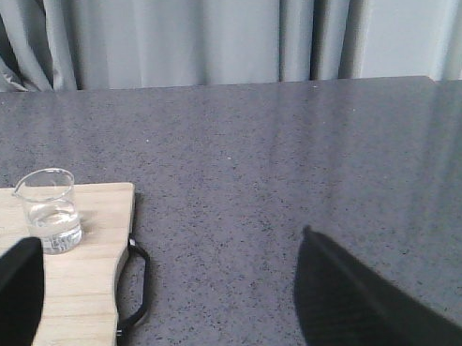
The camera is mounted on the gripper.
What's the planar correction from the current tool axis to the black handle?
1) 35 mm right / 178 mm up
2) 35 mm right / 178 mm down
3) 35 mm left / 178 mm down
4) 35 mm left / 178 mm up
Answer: 3)
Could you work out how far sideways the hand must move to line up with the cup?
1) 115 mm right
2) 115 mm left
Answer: 2)
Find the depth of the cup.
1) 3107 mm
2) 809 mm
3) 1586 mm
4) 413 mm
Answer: 4)
